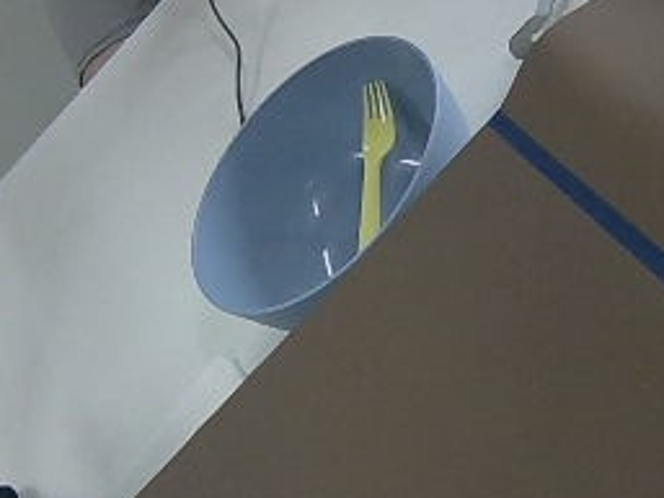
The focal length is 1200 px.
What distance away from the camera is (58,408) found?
0.973m

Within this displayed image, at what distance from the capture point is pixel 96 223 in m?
1.091

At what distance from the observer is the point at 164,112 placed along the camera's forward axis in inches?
43.84

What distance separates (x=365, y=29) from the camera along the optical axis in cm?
95.2

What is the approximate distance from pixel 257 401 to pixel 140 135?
1.754 ft

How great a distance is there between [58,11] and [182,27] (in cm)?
27.9

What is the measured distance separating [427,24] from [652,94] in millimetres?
368

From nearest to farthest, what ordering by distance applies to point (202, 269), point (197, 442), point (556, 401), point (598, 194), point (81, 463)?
1. point (556, 401)
2. point (598, 194)
3. point (197, 442)
4. point (202, 269)
5. point (81, 463)

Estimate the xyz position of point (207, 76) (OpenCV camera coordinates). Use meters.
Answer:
(-0.107, -0.152, 1.091)

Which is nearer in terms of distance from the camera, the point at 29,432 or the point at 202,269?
the point at 202,269

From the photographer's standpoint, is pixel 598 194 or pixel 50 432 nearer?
pixel 598 194

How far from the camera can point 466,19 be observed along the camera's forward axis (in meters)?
0.864

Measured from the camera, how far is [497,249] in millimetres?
569

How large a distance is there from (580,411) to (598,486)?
3.7cm

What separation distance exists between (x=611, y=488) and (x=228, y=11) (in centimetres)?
76.7

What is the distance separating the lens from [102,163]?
3.748 ft

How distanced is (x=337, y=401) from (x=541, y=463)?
0.445ft

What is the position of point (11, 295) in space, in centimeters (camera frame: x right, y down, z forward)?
(-28.3, 4.3, 113.1)

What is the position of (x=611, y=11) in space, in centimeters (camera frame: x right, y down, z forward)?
(14.0, -12.0, 59.5)

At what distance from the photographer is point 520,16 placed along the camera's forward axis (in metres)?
0.823

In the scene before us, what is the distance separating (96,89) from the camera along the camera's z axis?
1238mm

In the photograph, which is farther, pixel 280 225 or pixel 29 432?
pixel 29 432

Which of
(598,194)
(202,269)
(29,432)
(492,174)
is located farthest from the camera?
(29,432)
